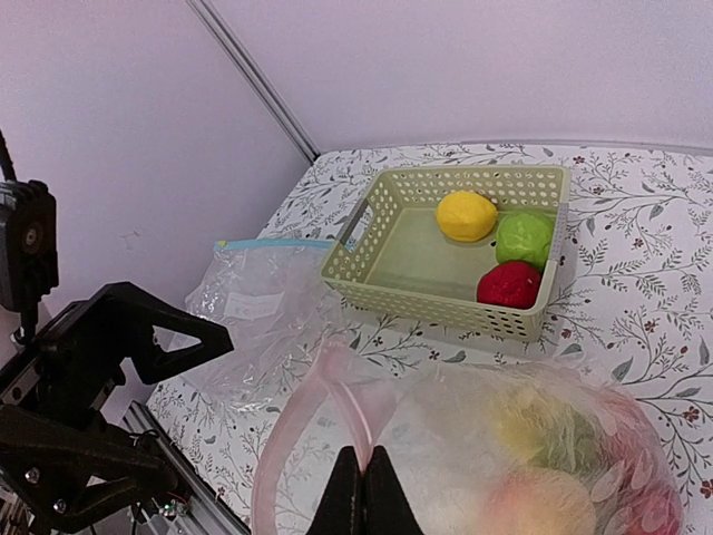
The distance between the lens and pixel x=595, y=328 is 35.2cm.
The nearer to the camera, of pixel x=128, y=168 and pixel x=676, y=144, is pixel x=676, y=144.
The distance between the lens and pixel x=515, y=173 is 45.0cm.
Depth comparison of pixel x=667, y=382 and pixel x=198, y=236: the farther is pixel x=198, y=236.
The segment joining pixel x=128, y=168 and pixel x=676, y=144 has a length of 95.6cm.
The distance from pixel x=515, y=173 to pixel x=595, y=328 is 21.7cm.
